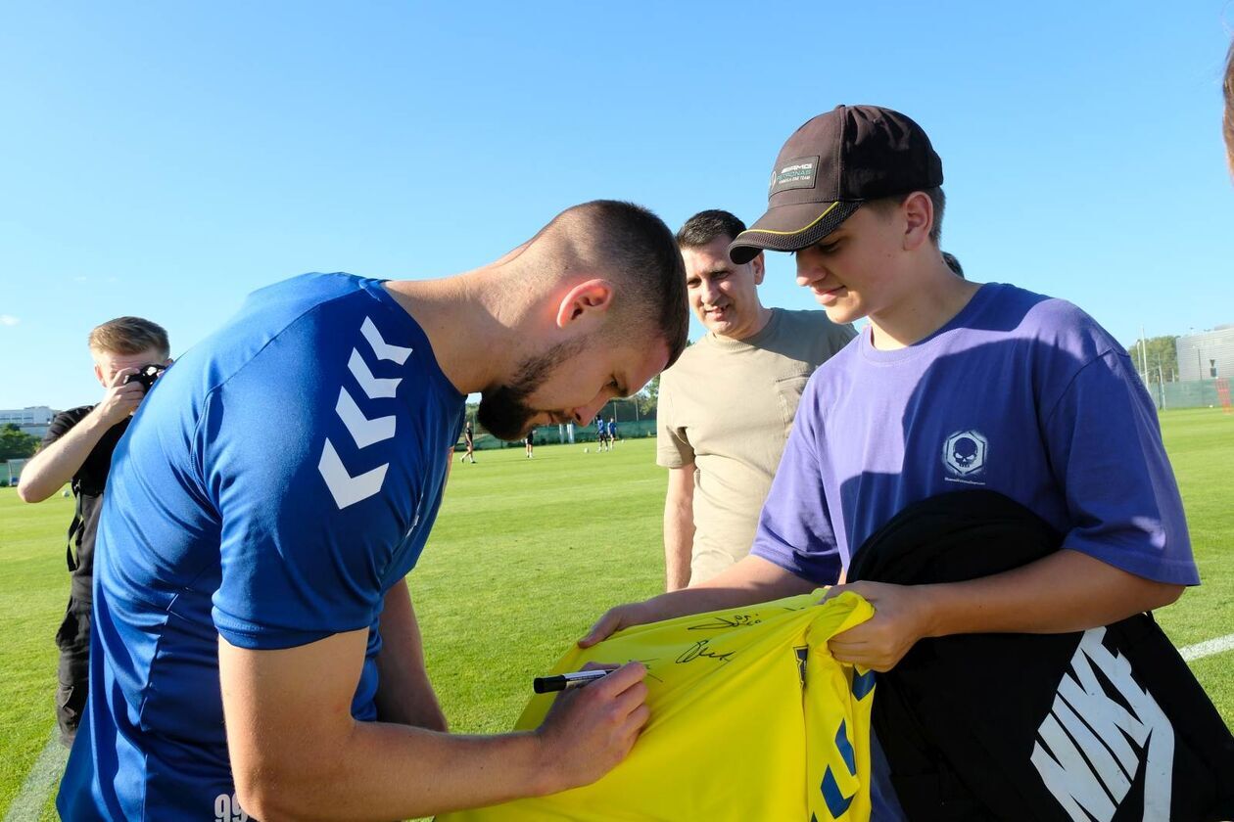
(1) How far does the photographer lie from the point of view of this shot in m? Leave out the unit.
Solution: 3.05
